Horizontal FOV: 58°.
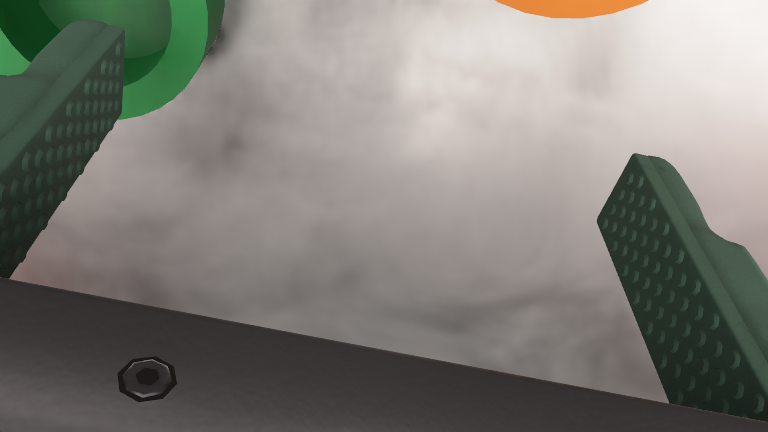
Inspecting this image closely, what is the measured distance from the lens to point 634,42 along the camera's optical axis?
0.583 ft

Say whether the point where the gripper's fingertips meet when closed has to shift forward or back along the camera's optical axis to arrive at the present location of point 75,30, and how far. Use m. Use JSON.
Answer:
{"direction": "back", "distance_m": 0.021}

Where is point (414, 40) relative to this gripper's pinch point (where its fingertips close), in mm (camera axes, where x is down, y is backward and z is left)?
(-27, -26, -8)

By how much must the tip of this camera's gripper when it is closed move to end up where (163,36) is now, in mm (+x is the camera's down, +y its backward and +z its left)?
(-28, -25, 56)

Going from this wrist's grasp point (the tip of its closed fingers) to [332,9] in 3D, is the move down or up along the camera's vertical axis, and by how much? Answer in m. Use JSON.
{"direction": "up", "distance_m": 0.033}

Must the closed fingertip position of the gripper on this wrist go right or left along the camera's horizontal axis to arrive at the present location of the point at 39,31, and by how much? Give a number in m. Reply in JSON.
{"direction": "left", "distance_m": 0.084}

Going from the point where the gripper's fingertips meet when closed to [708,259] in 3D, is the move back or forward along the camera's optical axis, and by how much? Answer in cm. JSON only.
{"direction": "back", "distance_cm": 2.7}

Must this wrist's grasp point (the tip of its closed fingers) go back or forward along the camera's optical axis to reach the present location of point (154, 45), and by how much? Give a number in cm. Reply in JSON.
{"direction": "forward", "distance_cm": 2.7}

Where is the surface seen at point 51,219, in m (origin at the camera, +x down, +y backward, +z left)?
(0.001, -0.209, 0.101)

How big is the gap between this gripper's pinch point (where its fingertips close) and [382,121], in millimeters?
40

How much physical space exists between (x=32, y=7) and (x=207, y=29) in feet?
0.16

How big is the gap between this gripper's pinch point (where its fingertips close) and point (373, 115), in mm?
39

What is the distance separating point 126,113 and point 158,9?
0.093 ft

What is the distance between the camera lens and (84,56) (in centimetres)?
12.5

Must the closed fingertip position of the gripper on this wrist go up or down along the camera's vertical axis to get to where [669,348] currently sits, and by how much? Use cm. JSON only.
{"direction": "down", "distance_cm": 4.2}

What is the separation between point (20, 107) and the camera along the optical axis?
106 mm

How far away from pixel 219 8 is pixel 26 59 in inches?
1.80

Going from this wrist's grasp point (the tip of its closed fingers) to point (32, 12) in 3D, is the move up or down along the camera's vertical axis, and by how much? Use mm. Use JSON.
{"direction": "up", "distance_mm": 31}

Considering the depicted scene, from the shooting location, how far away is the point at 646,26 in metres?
0.17

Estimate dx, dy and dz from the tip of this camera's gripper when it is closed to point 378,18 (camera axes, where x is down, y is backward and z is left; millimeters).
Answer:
(-32, -23, 1)
